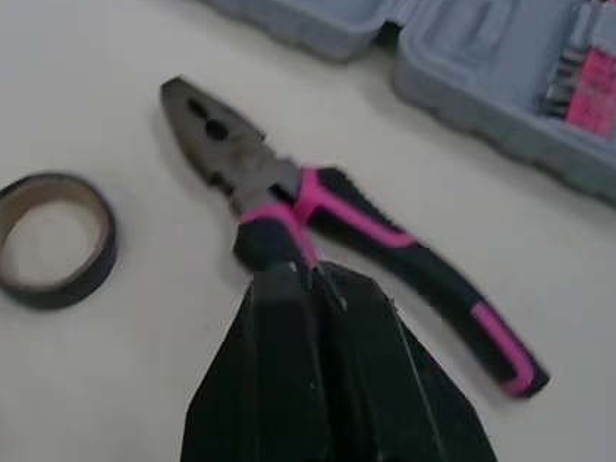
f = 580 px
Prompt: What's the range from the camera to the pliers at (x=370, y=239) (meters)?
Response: The pliers at (x=370, y=239) sits about 0.187 meters away.

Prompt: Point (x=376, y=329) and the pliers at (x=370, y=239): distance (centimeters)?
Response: Estimated: 11.3 centimeters.

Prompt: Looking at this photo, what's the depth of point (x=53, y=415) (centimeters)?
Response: The camera is 15.9 centimeters from point (x=53, y=415).

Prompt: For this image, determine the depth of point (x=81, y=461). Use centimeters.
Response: Close to 15.5 centimeters.

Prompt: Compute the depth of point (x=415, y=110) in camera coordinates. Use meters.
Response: Point (x=415, y=110) sits about 0.236 meters away.

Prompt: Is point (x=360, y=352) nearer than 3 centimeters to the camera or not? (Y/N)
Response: N

